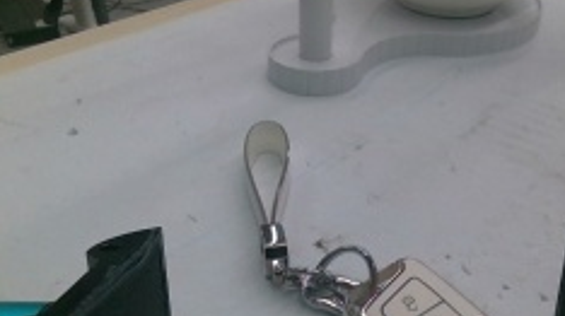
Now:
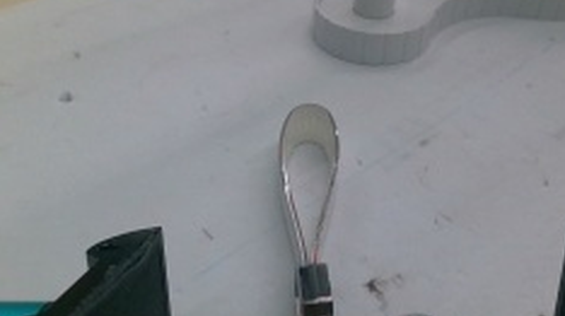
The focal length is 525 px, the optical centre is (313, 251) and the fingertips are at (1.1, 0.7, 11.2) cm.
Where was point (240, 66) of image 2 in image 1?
[211, 102]
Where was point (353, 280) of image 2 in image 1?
[305, 240]
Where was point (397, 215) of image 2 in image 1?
[337, 197]
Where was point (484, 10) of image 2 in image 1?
[405, 51]
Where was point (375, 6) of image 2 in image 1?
[316, 51]
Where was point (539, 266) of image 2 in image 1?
[447, 225]
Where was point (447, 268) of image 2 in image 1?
[376, 229]
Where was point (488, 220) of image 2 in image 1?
[408, 196]
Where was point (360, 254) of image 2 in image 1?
[310, 224]
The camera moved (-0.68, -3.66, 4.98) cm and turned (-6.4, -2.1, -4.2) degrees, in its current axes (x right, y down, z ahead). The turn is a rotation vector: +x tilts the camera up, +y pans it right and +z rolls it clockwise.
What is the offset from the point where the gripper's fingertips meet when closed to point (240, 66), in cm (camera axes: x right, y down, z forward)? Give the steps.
Match in image 1: (211, 102)
Lens distortion: small
With the camera's turn undone = (211, 102) rotated by (6.4, 2.1, 4.2) degrees = (241, 31)
Disparity in y = 31 - 66 = -35 px
Pixels from centre = 31 - 251 = -220 px
Depth = (focal length * move down - pixels from centre * move ahead) / disparity = (525 * (-3.66) - (-220) * 4.98) / (-35) = (-1921.5 - (-1095.6)) / (-35) = -825.9 / (-35) = 23.6 cm
Right of the camera = (x - centre x) * depth / focal length = (240 - 313) * 23.6 / 525 = -3.3 cm
Down from the camera = (y - centre y) * depth / focal length = (66 - 251) * 23.6 / 525 = -8.3 cm
Offset = (right, down, depth) - fingertips = (-3.3, -8.3, 23.6) - (1.1, 0.7, 11.2) = (-4.4, -9.0, 12.4) cm
Between the fingers? no
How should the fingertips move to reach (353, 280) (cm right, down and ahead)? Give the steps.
Match in image 1: (305, 240)
Lens distortion: small
With the camera's turn undone = (305, 240) rotated by (6.4, 2.1, 4.2) degrees = (327, 181)
Disparity in y = 181 - 280 = -99 px
Pixels from centre = 181 - 251 = -70 px
Depth = (focal length * move down - pixels from centre * move ahead) / disparity = (525 * (-3.66) - (-70) * 4.98) / (-99) = (-1921.5 - (-348.6)) / (-99) = -1572.9 / (-99) = 15.9 cm
Right of the camera = (x - centre x) * depth / focal length = (353 - 313) * 15.9 / 525 = 1.2 cm
Down from the camera = (y - centre y) * depth / focal length = (280 - 251) * 15.9 / 525 = 0.9 cm
Offset = (right, down, depth) - fingertips = (1.2, 0.9, 15.9) - (1.1, 0.7, 11.2) = (0.1, 0.2, 4.7) cm
Between the fingers? no
